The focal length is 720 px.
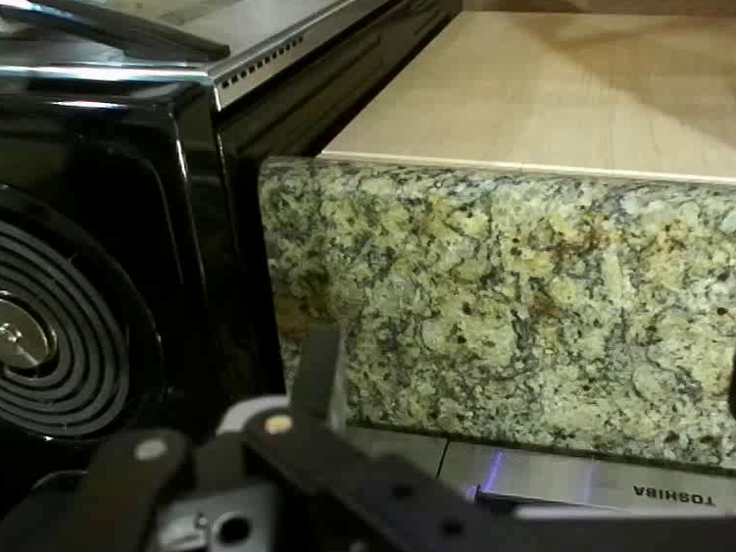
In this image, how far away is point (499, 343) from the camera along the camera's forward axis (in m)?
0.493

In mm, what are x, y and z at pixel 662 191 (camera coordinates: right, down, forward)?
(175, -50, 420)

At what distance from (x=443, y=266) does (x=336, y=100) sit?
0.763 feet

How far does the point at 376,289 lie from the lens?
1.643ft

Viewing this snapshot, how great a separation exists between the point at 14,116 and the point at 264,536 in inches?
16.40

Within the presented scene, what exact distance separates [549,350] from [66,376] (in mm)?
345

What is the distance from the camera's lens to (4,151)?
46.5cm

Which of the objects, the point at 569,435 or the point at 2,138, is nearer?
the point at 2,138

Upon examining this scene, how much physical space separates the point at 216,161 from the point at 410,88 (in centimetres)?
34.7

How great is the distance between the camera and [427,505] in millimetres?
89

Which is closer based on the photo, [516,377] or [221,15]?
[516,377]

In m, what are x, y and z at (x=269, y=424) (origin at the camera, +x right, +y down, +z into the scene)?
(-0.016, 0.024, 0.115)

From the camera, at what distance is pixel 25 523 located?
56.7 centimetres

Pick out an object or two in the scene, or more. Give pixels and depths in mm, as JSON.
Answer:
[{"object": "stove", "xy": [198, 177], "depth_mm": 448}]

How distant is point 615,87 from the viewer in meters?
0.728

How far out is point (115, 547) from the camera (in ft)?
0.292

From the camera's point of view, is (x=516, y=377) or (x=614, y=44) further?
(x=614, y=44)

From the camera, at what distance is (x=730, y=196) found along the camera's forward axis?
0.409m
